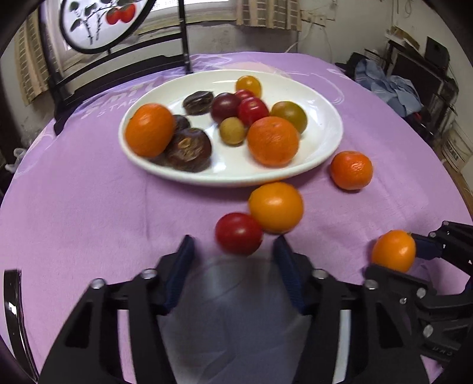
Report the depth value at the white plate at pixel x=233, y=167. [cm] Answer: 15.6
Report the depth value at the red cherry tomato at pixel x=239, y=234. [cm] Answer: 10.5
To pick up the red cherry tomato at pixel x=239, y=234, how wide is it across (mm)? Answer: 29
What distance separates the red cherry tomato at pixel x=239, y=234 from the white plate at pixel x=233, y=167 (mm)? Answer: 70
